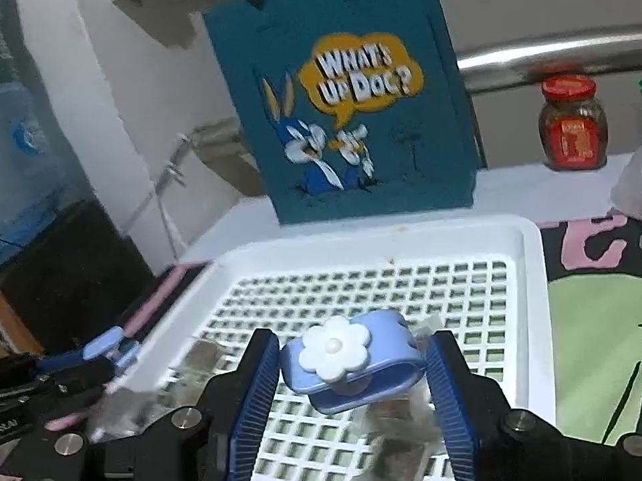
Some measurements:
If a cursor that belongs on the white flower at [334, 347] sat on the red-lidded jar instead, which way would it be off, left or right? Right.
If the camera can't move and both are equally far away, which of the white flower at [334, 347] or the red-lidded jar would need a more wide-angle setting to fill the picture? The red-lidded jar.
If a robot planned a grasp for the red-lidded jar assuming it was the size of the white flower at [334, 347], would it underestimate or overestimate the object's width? Underestimate.
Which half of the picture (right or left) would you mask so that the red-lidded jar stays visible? Left.
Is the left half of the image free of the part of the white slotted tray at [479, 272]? Yes.
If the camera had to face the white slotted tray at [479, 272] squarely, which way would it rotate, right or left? Right.
